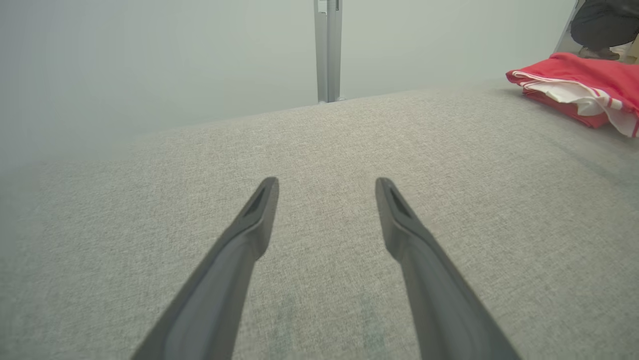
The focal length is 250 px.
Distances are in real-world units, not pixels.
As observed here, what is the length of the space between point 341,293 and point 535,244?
151 mm

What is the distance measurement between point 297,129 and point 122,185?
0.199 meters

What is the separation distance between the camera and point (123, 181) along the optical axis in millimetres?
244

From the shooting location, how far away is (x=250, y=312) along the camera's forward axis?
145 mm

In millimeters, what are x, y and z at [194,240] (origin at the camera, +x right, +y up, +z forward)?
(-95, -52, 185)

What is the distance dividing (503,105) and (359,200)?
31.6cm

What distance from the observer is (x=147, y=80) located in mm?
541

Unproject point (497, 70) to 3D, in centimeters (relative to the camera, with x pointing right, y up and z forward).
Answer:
(67.2, 38.5, 89.6)

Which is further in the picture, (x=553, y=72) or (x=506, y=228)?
(x=553, y=72)

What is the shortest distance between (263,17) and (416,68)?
1.621 feet

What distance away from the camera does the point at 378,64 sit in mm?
724

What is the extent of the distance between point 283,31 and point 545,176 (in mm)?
583

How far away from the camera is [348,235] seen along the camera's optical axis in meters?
0.184

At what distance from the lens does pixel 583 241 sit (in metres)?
0.177

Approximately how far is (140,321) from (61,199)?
0.596 ft

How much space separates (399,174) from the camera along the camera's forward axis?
0.774ft

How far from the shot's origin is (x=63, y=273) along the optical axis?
0.165 m

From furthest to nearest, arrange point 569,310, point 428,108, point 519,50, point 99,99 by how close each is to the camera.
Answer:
point 519,50 → point 99,99 → point 428,108 → point 569,310

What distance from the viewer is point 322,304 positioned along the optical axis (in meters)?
0.148

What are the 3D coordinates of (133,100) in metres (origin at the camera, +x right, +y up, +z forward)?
(-0.433, 0.167, 0.552)

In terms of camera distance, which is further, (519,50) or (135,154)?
(519,50)

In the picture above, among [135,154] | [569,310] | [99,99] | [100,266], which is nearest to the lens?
[569,310]

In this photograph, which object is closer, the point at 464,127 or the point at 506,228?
the point at 506,228
